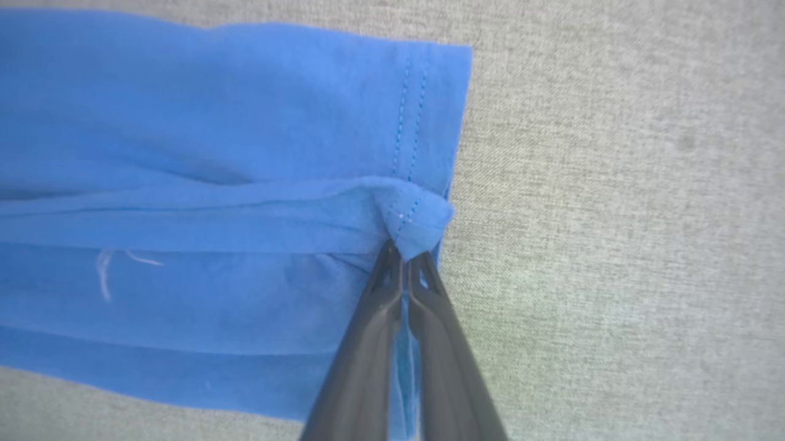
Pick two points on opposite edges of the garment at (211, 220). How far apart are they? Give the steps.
Actual size ≈ 13.3 cm
Edge pixels: (189, 405), (236, 25)
Size in pixels = sqrt((236 - 189)^2 + (405 - 25)^2) = 383 px
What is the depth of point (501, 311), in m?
0.104
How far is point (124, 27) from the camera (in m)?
0.091
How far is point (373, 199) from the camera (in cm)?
9.2
